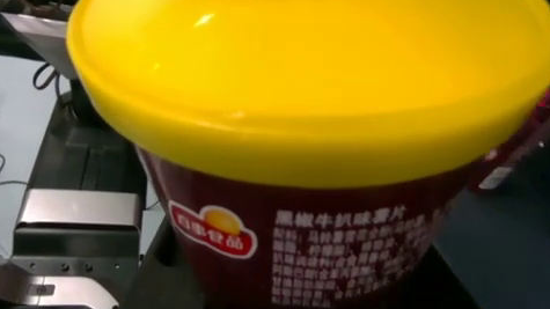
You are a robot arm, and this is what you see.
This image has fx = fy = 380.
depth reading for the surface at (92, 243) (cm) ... 38
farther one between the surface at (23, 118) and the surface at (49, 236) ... surface at (23, 118)
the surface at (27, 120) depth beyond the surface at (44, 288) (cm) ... 111
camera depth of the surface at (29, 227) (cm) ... 37
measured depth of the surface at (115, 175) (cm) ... 43
